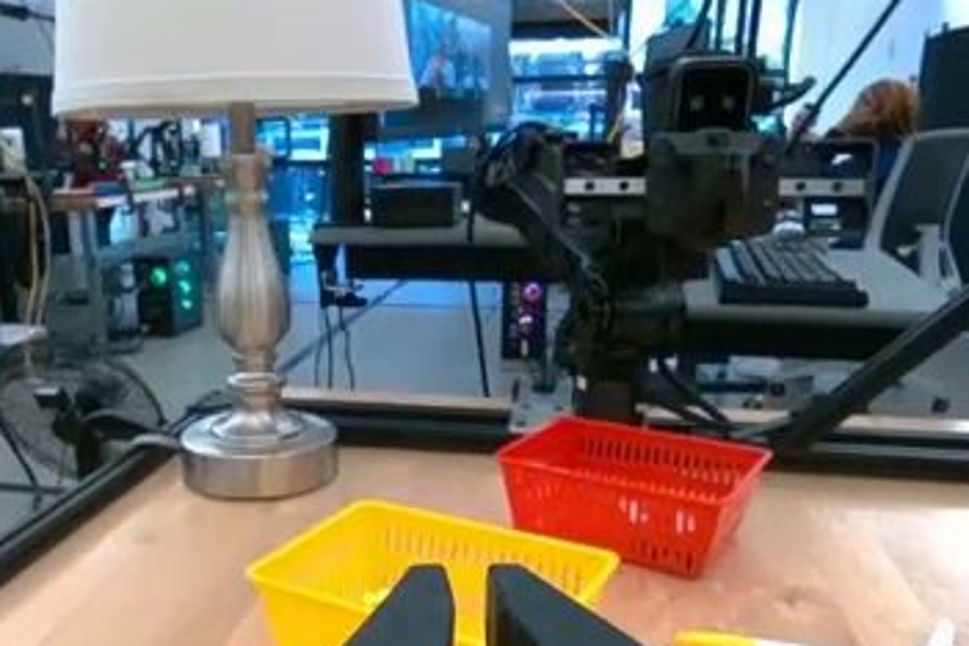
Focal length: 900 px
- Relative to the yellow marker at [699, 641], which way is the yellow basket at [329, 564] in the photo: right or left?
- Left.
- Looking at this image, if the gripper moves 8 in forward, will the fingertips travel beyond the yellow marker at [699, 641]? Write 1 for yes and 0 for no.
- 0
